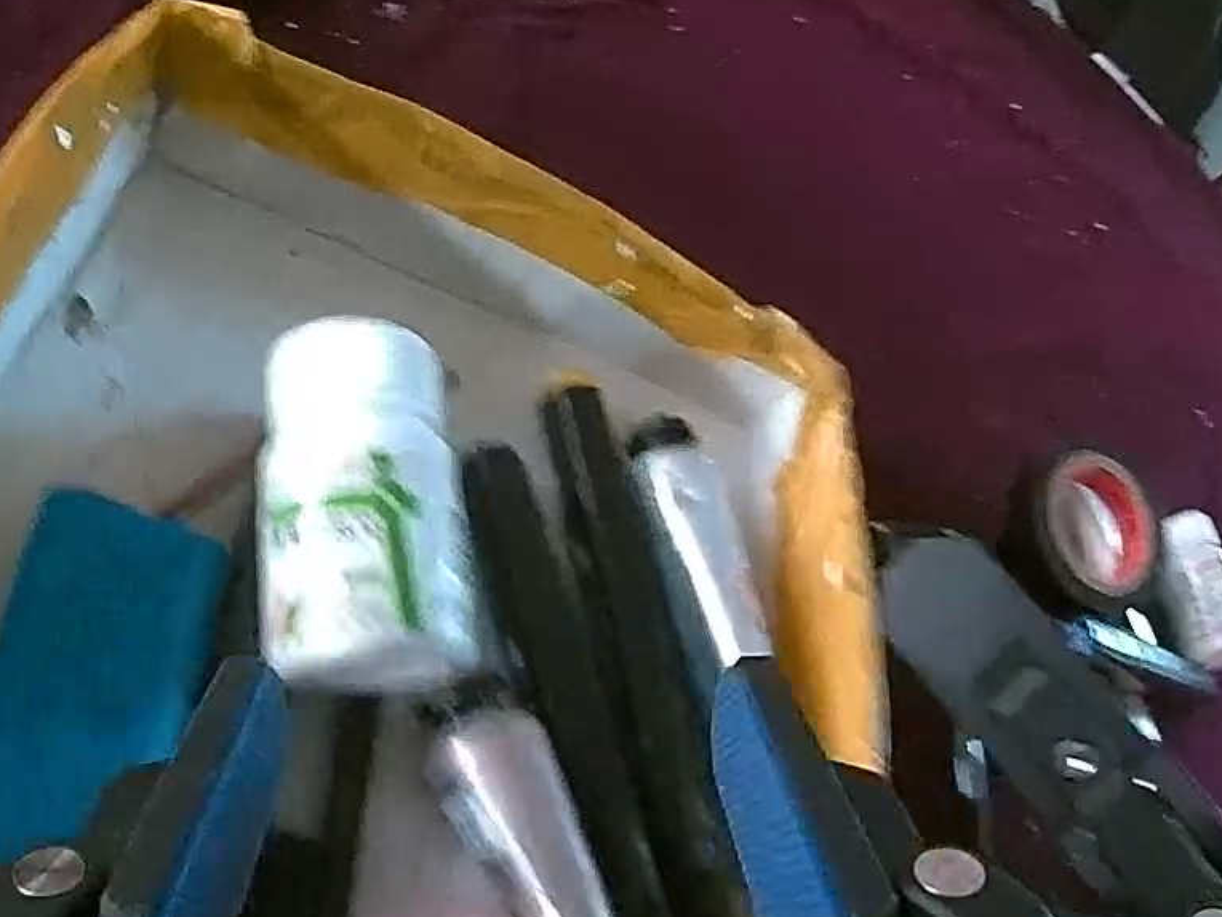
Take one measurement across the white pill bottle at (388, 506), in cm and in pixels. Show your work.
Actual span ~ 3.4 cm
Endpoints: (257, 533), (462, 492)
Span in the image = sqrt((462 - 257)**2 + (533 - 492)**2) = 209 px
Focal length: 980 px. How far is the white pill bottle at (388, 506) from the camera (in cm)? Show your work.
Distance = focal length * actual span / span in the image = 980 * 3.4 / 209 = 15.9 cm
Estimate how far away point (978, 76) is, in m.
0.487
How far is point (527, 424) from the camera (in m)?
0.230
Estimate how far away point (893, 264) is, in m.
0.346
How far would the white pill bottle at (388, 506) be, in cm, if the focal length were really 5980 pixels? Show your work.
Distance = focal length * actual span / span in the image = 5980 * 3.4 / 209 = 97.3 cm
